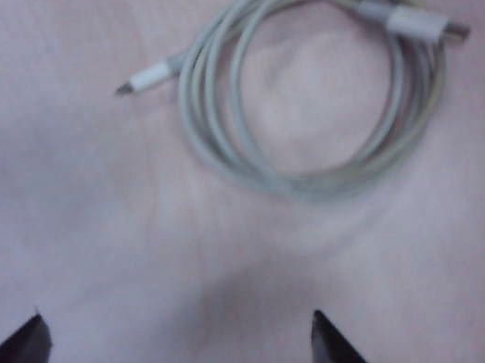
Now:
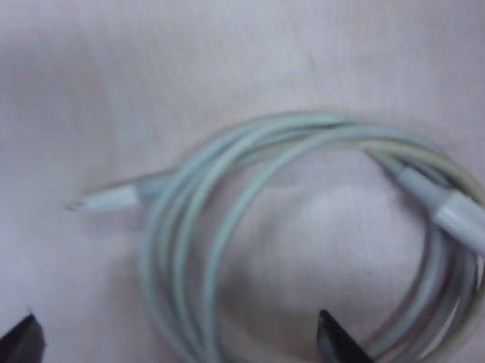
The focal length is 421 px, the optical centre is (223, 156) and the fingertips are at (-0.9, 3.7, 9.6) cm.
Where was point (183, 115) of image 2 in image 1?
[189, 7]
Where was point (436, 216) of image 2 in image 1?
[388, 26]
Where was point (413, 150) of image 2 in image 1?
out of view
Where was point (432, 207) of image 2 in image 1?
[384, 21]
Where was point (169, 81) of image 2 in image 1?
out of view
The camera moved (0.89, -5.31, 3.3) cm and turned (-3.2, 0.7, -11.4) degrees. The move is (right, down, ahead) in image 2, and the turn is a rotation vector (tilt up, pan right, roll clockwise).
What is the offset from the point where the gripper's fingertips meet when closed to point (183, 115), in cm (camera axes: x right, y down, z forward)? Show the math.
Same point in image 1: (189, 7)
Lens distortion: small
Without the rotation = (189, 7) rotated by (3.2, -0.7, 11.4) degrees = (216, -24)
Parallax in y = -24 - 115 = -139 px
Pixels from centre = -24 - 156 = -180 px
Depth = (focal length * move down - pixels from centre * move ahead) / parallax = (421 * (-5.31) - (-180) * 3.3) / (-139) = (-2235.51 - (-594)) / (-139) = -1641.51 / (-139) = 11.8 cm
Right of the camera = (x - centre x) * depth / focal length = (183 - 223) * 11.8 / 421 = -1.1 cm
Down from the camera = (y - centre y) * depth / focal length = (115 - 156) * 11.8 / 421 = -1.1 cm
Offset = (right, down, depth) - fingertips = (-1.1, -1.1, 11.8) - (-0.9, 3.7, 9.6) = (-0.2, -4.8, 2.2) cm
Between the fingers? no
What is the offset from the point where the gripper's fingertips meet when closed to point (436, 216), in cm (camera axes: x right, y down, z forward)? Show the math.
Same point in image 1: (388, 26)
Lens distortion: small
Without the rotation = (388, 26) rotated by (3.2, -0.7, 11.4) degrees = (410, 36)
Parallax in y = 36 - 216 = -180 px
Pixels from centre = 36 - 156 = -120 px
Depth = (focal length * move down - pixels from centre * move ahead) / parallax = (421 * (-5.31) - (-120) * 3.3) / (-180) = (-2235.51 - (-396)) / (-180) = -1839.51 / (-180) = 10.2 cm
Right of the camera = (x - centre x) * depth / focal length = (436 - 223) * 10.2 / 421 = 5.2 cm
Down from the camera = (y - centre y) * depth / focal length = (216 - 156) * 10.2 / 421 = 1.5 cm
Offset = (right, down, depth) - fingertips = (5.2, 1.5, 10.2) - (-0.9, 3.7, 9.6) = (6.1, -2.2, 0.6) cm
Between the fingers? no
